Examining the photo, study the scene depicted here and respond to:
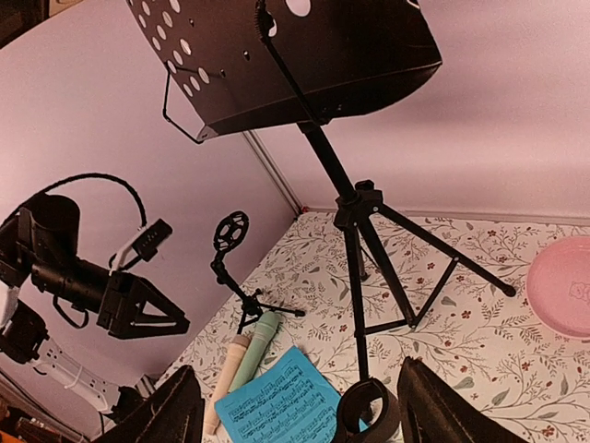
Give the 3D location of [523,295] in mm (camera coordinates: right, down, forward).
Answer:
(376, 126, 417)

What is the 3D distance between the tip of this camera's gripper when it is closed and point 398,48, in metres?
0.149

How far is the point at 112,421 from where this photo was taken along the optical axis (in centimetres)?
64.1

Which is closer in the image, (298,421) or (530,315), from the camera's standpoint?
(530,315)

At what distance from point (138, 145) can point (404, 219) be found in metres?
0.690

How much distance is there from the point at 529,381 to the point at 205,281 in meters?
0.832

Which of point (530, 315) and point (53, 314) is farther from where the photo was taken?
point (53, 314)

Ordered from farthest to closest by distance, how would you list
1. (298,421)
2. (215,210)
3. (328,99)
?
(215,210) > (298,421) > (328,99)

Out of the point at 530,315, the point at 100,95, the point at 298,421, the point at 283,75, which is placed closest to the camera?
the point at 283,75

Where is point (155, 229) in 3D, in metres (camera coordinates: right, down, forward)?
(-0.170, 0.012, 0.353)

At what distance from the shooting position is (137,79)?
718mm

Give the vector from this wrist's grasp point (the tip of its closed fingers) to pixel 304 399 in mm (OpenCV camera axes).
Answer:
(13, 264, 400)

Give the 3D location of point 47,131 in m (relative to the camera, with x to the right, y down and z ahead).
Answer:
(-0.606, -0.214, 0.578)

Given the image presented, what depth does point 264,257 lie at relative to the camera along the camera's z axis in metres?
1.028

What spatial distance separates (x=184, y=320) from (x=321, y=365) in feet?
1.032

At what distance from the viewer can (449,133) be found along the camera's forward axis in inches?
21.46

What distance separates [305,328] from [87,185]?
62.7 cm

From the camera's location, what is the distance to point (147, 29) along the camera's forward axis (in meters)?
0.355

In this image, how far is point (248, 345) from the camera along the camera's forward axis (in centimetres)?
63.6

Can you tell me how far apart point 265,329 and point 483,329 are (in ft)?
1.422

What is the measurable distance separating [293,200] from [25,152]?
2.715 ft

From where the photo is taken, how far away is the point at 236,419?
50.1 cm

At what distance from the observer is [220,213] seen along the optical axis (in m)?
0.918

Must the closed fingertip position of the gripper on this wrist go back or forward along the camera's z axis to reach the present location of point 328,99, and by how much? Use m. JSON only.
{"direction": "forward", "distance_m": 0.089}

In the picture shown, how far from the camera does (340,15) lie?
0.466 feet

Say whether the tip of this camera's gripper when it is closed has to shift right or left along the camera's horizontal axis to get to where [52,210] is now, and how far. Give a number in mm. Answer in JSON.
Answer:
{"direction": "left", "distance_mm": 260}
